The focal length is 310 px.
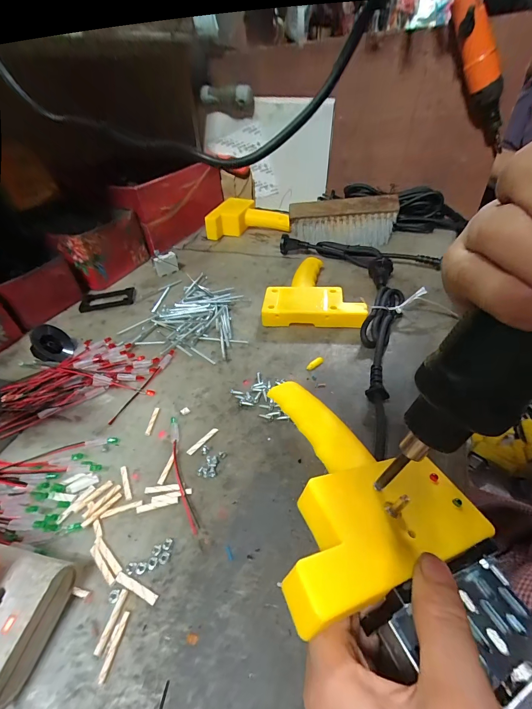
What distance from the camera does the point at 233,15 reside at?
1.910ft

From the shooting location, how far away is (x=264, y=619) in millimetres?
183

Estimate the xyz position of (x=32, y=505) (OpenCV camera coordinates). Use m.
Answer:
(-0.176, 0.114, 0.236)

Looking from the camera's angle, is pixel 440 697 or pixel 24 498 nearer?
pixel 440 697

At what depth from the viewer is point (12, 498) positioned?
23.7 centimetres

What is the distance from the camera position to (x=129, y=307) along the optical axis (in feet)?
1.481

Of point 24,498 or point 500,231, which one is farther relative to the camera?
point 24,498

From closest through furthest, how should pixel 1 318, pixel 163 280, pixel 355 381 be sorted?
1. pixel 355 381
2. pixel 1 318
3. pixel 163 280

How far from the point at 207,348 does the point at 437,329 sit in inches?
10.64

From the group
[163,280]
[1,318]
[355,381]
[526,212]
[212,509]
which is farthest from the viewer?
[163,280]

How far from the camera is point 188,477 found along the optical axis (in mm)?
252

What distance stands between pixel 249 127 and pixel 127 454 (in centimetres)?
65.9

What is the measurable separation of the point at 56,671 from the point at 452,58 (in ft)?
2.691

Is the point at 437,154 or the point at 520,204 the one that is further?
the point at 437,154

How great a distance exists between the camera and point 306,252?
53.9 centimetres

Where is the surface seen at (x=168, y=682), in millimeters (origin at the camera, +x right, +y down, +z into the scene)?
(-52, 174, 166)

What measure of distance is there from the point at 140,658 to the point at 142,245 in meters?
0.543

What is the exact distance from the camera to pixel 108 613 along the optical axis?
188mm

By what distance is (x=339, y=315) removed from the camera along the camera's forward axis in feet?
1.220

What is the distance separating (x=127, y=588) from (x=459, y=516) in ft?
0.682

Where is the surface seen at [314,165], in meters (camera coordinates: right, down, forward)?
(0.093, -0.367, 0.606)

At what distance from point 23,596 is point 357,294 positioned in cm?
43.2

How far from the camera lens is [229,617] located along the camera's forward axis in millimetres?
185
